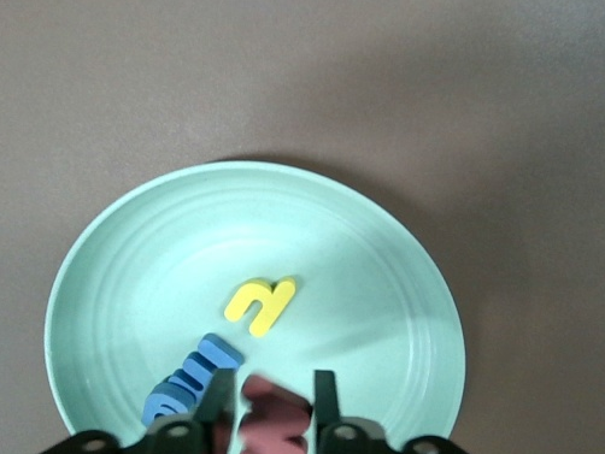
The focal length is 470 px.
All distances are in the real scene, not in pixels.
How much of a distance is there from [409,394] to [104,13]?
0.759ft

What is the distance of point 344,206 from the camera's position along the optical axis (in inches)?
8.09

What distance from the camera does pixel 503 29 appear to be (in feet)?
0.662

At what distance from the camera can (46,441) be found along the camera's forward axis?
0.268m

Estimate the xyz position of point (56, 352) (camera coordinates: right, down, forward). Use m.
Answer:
(-0.121, 0.062, 0.227)

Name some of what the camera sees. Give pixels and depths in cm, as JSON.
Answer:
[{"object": "green plate", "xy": [130, 254], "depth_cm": 22.7}, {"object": "yellow lowercase letter", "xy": [264, 301], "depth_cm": 22.7}, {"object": "red lowercase letter", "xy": [271, 429], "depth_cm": 15.0}]

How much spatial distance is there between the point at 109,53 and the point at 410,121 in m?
0.142

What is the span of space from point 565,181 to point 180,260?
0.187 meters

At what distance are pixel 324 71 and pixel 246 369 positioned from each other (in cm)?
15.3

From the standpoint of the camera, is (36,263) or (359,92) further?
(36,263)

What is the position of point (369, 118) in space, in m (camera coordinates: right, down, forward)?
(0.031, -0.050, 0.214)

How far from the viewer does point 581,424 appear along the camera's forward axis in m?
0.243

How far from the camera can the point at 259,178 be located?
206 millimetres

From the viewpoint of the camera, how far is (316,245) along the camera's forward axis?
0.223m

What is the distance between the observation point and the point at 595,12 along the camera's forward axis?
0.649ft

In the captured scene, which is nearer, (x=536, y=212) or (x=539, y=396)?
(x=536, y=212)

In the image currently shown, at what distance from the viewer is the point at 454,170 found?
21.7cm
